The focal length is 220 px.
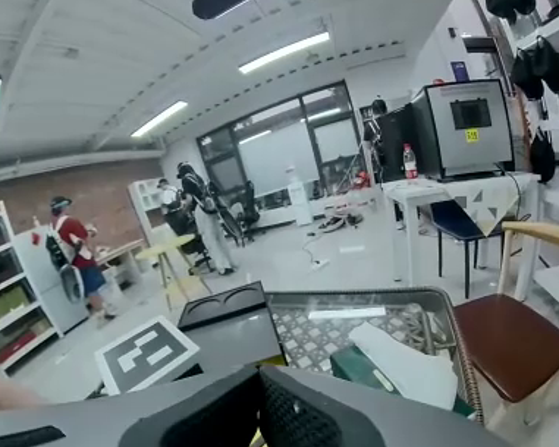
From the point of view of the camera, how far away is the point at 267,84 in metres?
4.08

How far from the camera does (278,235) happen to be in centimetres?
404.3

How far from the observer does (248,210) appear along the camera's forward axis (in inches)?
167.27

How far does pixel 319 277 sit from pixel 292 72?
3.83m

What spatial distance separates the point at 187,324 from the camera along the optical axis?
1.324 ft

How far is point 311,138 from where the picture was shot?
14.146 feet

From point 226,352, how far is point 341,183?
4.39 m

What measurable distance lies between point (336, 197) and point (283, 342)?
13.057 feet

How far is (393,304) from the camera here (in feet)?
1.43

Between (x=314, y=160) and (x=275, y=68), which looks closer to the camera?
(x=275, y=68)

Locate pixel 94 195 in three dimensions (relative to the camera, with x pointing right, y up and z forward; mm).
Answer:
(-3384, 628, 3344)

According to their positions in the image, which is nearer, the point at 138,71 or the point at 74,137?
the point at 138,71

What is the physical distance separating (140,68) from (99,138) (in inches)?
69.73

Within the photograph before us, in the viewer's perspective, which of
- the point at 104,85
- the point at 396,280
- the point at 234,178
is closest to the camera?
the point at 396,280

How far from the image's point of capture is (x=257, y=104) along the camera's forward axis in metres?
4.24

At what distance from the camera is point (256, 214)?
436.4cm

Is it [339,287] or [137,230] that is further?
[137,230]

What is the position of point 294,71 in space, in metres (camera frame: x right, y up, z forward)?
(0.304, 2.831, 3.793)

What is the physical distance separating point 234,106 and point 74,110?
2.91m

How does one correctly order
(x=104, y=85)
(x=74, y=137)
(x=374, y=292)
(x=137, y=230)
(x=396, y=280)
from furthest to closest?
(x=137, y=230)
(x=74, y=137)
(x=104, y=85)
(x=396, y=280)
(x=374, y=292)

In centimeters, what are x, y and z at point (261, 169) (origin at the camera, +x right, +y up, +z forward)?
(-36.6, 116.9, 473.6)

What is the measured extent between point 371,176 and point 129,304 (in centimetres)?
450.6

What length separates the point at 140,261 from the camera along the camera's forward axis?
12.333 ft
